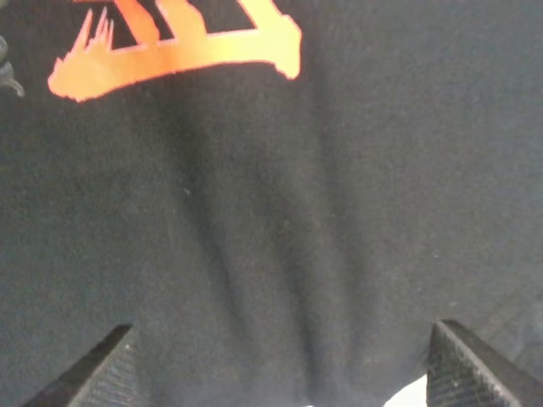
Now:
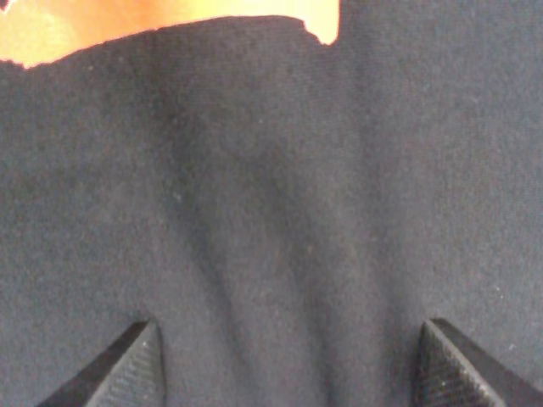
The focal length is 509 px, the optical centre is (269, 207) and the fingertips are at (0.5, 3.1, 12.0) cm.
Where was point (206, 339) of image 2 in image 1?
[209, 303]
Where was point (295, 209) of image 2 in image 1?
[274, 194]
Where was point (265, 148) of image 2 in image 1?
[252, 150]
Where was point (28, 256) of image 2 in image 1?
[75, 240]
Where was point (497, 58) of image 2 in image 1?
[418, 83]
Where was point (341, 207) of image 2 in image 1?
[307, 191]
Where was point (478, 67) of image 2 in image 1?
[405, 90]
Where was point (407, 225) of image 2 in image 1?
[361, 208]
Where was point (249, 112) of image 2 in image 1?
[239, 125]
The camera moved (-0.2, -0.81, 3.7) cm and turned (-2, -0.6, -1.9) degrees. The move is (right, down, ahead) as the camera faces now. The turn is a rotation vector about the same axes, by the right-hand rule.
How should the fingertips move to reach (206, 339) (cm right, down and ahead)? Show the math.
Same point in image 1: (209, 303)
Lens distortion: small
With the camera's turn undone = (209, 303) rotated by (2, 0.6, 1.9) degrees = (212, 283)
Disparity in y = 283 - 339 = -56 px
Pixels from centre = 283 - 207 = 76 px
Depth = (focal length · move down - pixels from centre · move ahead) / disparity = (509 · (-0.81) - 76 · 3.7) / (-56) = (-412.29 - 281.2) / (-56) = -693.49 / (-56) = 12.4 cm
Right of the camera = (x - centre x) · depth / focal length = (206 - 269) · 12.4 / 509 = -1.5 cm
Down from the camera = (y - centre y) · depth / focal length = (339 - 207) · 12.4 / 509 = 3.2 cm
Offset = (right, down, depth) - fingertips = (-1.5, 3.2, 12.4) - (0.5, 3.1, 12.0) = (-2.0, 0.1, 0.4) cm
Would the fingertips close on that exact spot? yes
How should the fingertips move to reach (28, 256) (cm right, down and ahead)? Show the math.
Same point in image 1: (75, 240)
Lens distortion: small
With the camera's turn undone = (75, 240) rotated by (2, 0.6, 1.9) degrees = (81, 216)
Disparity in x = 81 - 28 = 53 px
Pixels from centre = 81 - 269 = -188 px
Depth = (focal length · move right - pixels from centre · move ahead) / disparity = (509 · (-0.2) - (-188) · 3.7) / 53 = (-101.8 - (-695.6)) / 53 = 593.8 / 53 = 11.2 cm
Right of the camera = (x - centre x) · depth / focal length = (28 - 269) · 11.2 / 509 = -5.3 cm
Down from the camera = (y - centre y) · depth / focal length = (256 - 207) · 11.2 / 509 = 1.1 cm
Offset = (right, down, depth) - fingertips = (-5.3, 1.1, 11.2) - (0.5, 3.1, 12.0) = (-5.8, -2.0, -0.8) cm
Would the fingertips close on that exact spot? no
